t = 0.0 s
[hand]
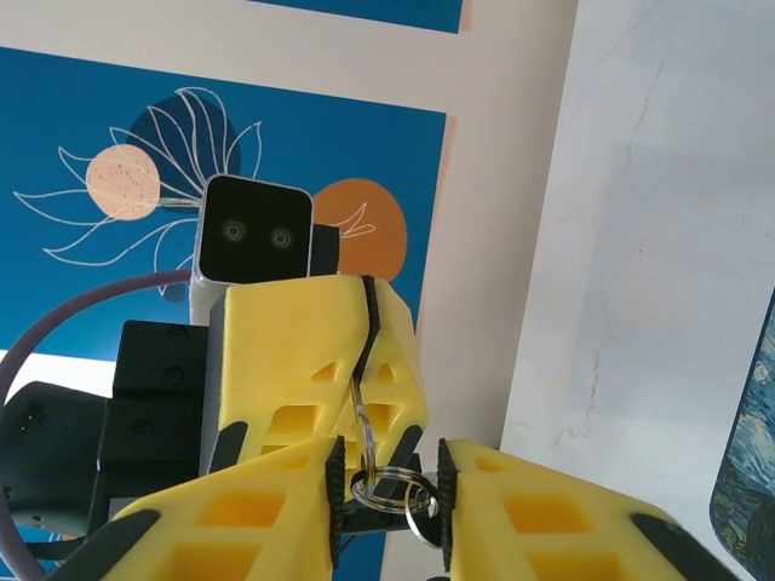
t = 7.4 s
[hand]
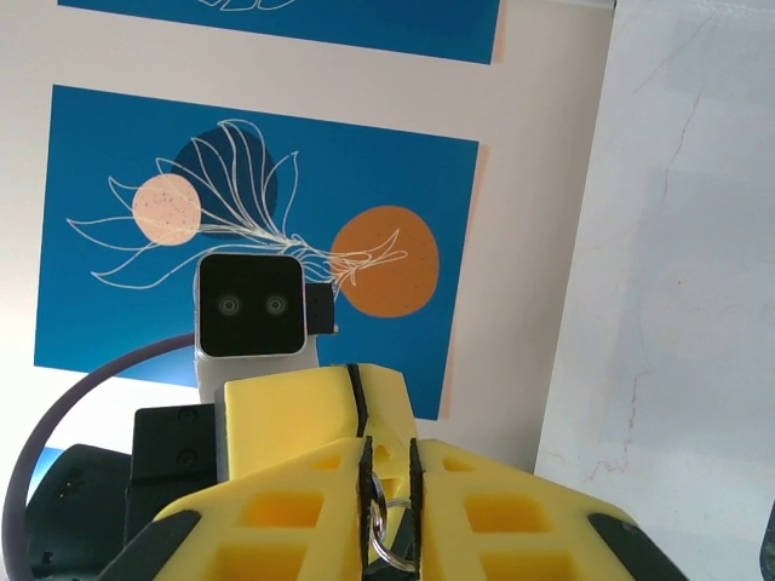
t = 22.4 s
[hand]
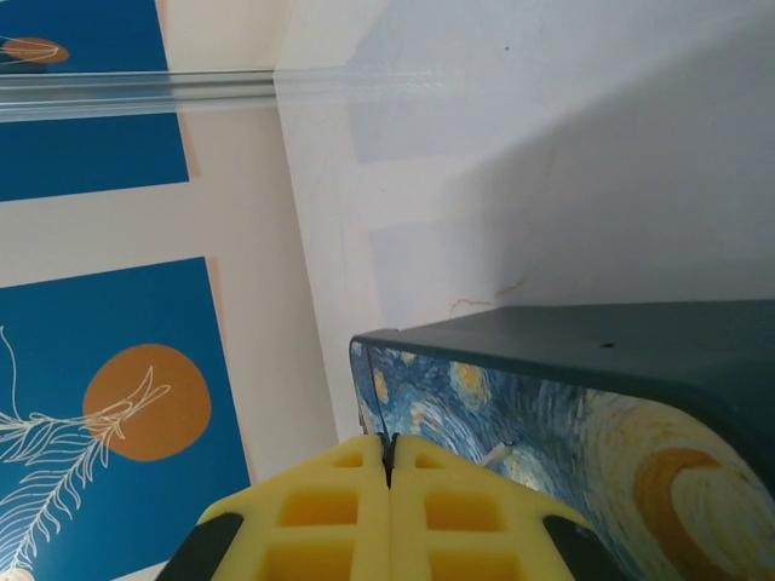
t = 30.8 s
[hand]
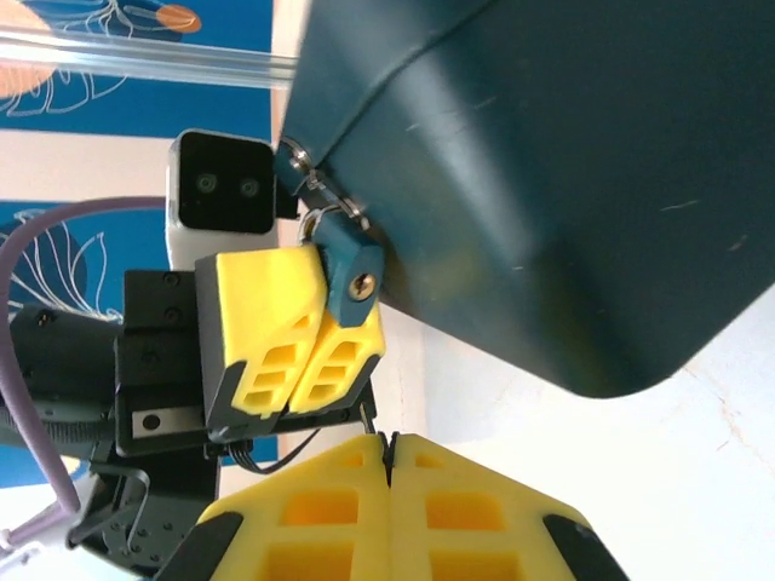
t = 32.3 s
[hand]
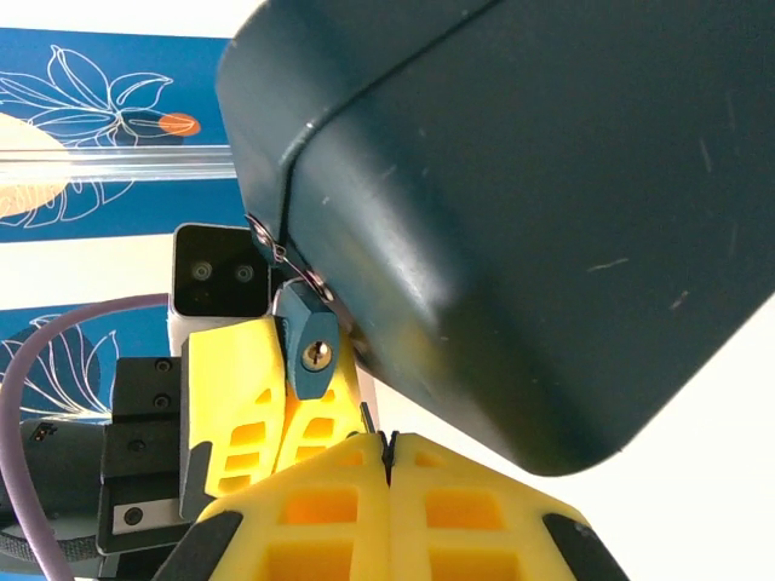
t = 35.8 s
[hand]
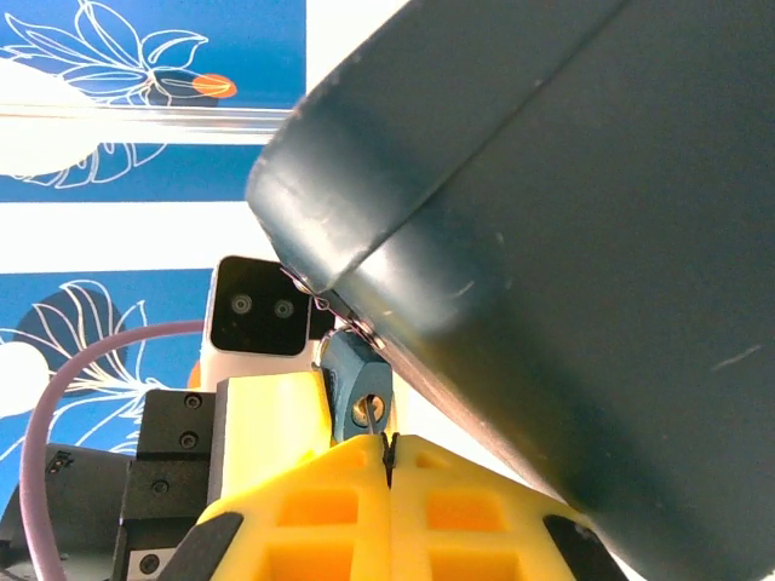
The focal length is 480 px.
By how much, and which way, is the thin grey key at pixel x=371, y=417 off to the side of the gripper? 5 millimeters left
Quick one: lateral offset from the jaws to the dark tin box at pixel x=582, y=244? 22 millimeters right
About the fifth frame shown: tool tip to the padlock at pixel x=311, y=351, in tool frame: 21 millimeters left, 3 millimeters up, 33 millimeters forward
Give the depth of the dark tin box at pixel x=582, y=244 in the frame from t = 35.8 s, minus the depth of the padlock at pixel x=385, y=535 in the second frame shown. -74 millimeters
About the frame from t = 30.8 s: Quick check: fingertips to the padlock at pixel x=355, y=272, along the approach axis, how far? Around 42 millimeters
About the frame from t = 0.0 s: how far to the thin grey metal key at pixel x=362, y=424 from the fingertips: Around 13 millimeters
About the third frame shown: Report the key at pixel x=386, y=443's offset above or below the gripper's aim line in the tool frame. 9 millimeters up
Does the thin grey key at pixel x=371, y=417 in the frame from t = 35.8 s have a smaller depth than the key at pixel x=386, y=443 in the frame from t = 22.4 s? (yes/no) No
